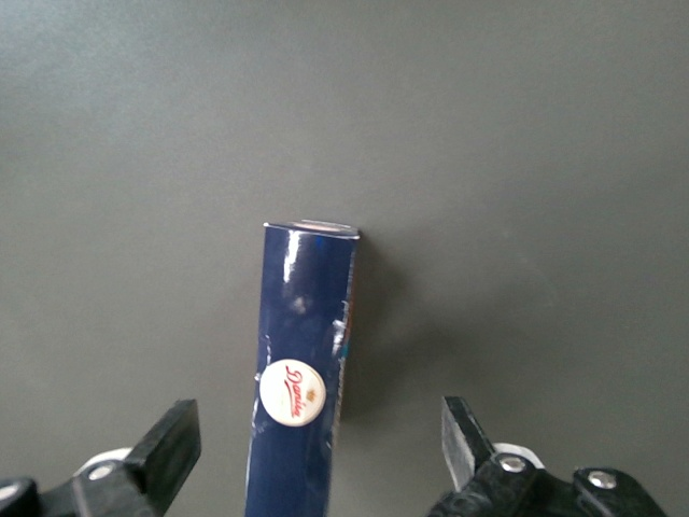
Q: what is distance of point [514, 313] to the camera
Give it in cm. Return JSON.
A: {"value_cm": 31.3}
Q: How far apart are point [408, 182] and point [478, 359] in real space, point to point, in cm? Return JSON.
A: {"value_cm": 14.4}
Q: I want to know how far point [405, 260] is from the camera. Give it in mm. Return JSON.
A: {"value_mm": 310}
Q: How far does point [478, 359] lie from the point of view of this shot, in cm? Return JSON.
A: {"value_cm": 31.8}
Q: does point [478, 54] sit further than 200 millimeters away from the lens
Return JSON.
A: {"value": true}
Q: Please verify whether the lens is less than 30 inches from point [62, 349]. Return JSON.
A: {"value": true}
